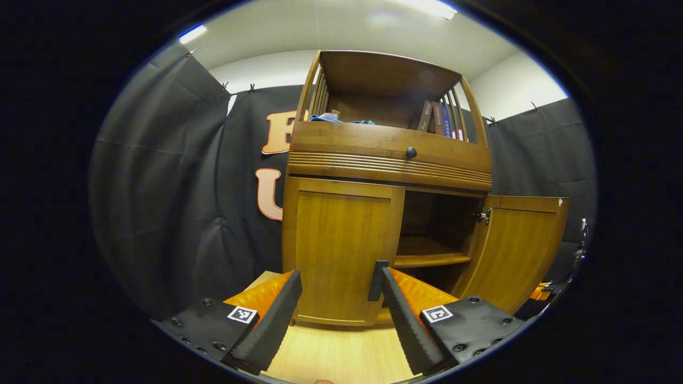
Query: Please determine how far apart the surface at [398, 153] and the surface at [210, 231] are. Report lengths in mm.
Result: 1032 mm
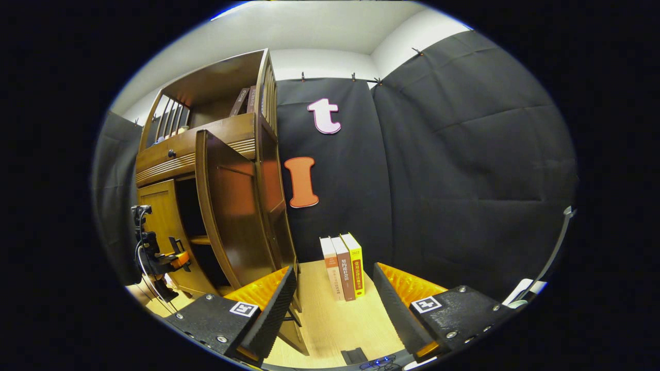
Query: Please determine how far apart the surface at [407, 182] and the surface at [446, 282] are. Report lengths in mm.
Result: 744 mm
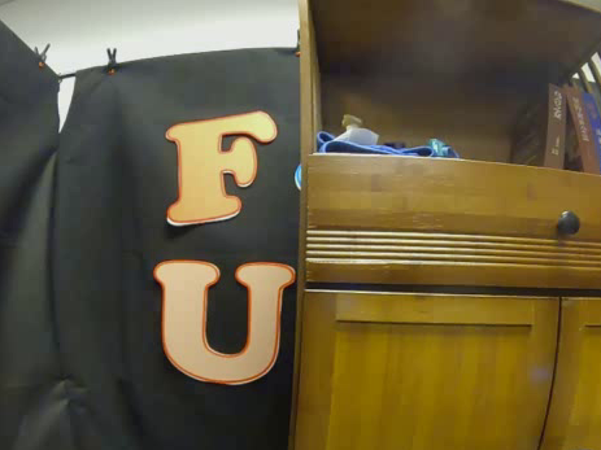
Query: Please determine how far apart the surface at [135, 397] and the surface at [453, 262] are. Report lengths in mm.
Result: 866 mm
